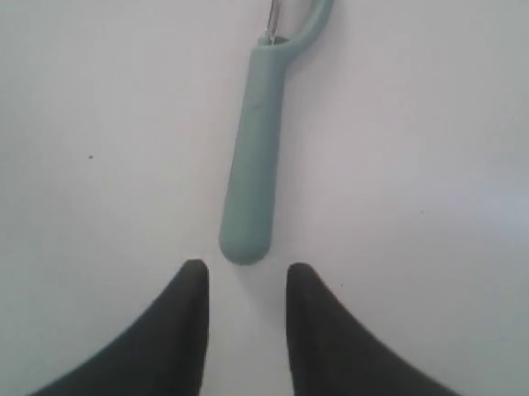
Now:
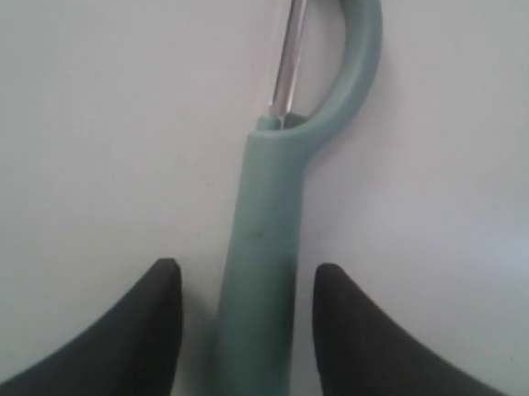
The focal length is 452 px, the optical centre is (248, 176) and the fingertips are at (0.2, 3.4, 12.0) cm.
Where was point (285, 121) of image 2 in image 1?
[275, 40]
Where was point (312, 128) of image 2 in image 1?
[292, 44]
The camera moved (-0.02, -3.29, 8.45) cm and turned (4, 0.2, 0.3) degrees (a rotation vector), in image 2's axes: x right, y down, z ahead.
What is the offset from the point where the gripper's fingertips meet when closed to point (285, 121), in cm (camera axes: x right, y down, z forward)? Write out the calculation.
Match in image 1: (275, 40)
Lens distortion: small
Without the rotation = (275, 40) rotated by (-4, -0.2, -0.3) degrees = (272, 74)
Parallax in y = 74 - 121 = -47 px
Pixels from centre = 74 - 176 = -102 px
Depth = (focal length × move down - pixels from centre × move ahead) / parallax = (452 × (-3.29) - (-102) × 8.45) / (-47) = (-1487.08 - (-861.9)) / (-47) = -625.18 / (-47) = 13.3 cm
Right of the camera = (x - centre x) × depth / focal length = (285 - 248) × 13.3 / 452 = 1.1 cm
Down from the camera = (y - centre y) × depth / focal length = (121 - 176) × 13.3 / 452 = -1.6 cm
Offset = (right, down, depth) - fingertips = (1.1, -1.6, 13.3) - (0.2, 3.4, 12.0) = (0.9, -5.0, 1.3) cm
Between the fingers? no
